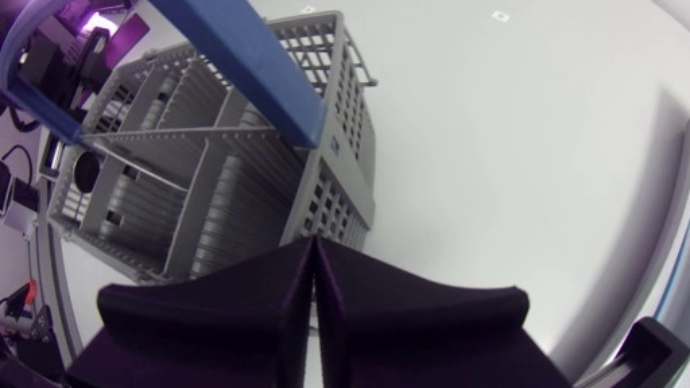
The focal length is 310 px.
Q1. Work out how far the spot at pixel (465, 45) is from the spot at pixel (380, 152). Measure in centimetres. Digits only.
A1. 14.2

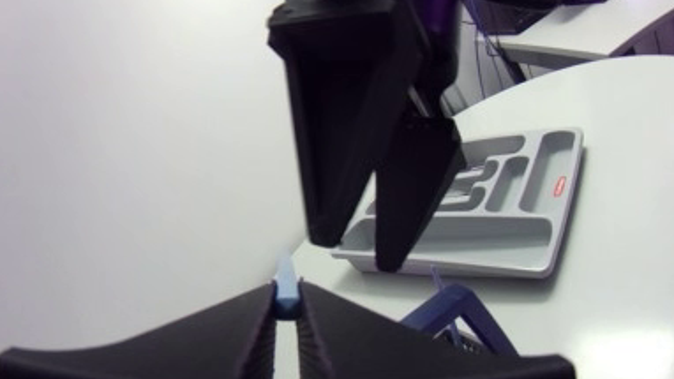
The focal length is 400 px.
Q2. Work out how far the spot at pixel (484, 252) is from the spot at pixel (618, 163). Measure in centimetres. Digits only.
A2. 23.9

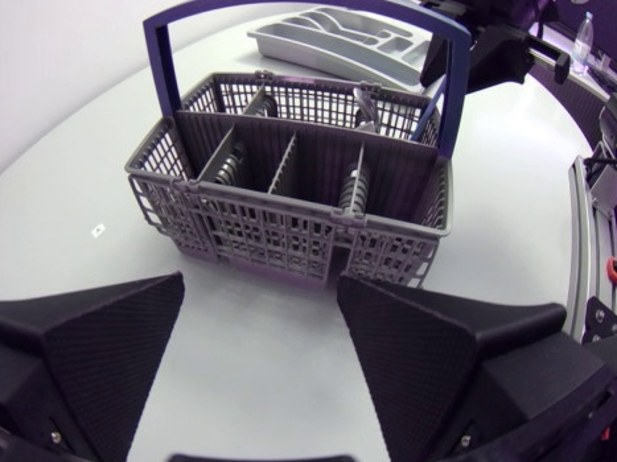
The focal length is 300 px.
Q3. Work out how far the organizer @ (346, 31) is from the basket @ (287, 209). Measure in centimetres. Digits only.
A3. 60.9

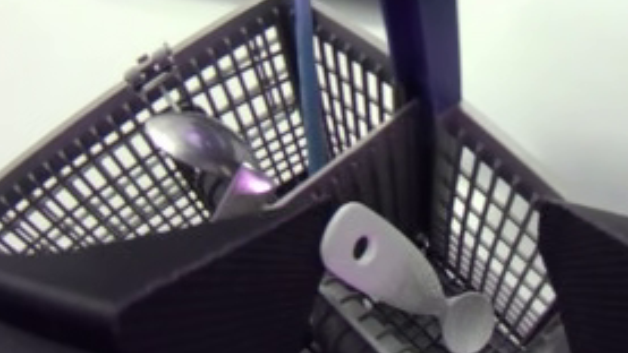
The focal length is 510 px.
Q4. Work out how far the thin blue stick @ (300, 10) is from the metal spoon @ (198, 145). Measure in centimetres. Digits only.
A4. 5.7

